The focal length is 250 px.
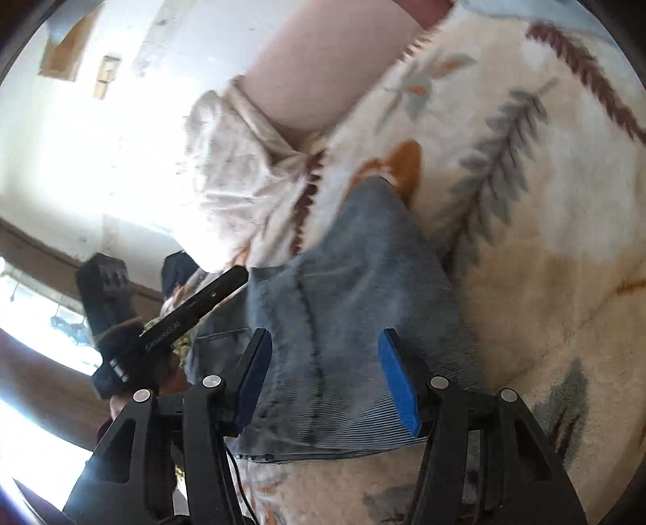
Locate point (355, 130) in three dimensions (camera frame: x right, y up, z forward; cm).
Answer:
(4.9, 19.6, 30.9)

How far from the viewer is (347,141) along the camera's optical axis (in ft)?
1.023

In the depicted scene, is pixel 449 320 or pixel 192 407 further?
pixel 449 320

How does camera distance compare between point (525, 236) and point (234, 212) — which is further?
point (234, 212)

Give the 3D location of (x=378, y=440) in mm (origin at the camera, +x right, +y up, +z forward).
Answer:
(32, -95, 112)

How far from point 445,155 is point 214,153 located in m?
0.422

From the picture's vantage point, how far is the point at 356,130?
0.309m

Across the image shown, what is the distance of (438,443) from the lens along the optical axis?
48 mm

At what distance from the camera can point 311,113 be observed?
0.384 m

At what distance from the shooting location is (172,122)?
598 millimetres

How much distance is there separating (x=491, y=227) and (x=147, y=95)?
36.29 inches

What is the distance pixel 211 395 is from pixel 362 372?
0.103 metres

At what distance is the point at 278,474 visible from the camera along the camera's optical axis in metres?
0.184

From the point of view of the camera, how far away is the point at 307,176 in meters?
0.368

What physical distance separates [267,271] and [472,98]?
0.302 metres

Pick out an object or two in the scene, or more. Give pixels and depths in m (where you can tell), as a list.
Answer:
- bright window [36, 315]
- pants [355, 299]: 0.171 m

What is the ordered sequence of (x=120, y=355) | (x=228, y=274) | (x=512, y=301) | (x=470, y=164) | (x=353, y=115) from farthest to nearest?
1. (x=353, y=115)
2. (x=228, y=274)
3. (x=470, y=164)
4. (x=120, y=355)
5. (x=512, y=301)

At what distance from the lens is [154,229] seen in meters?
0.966
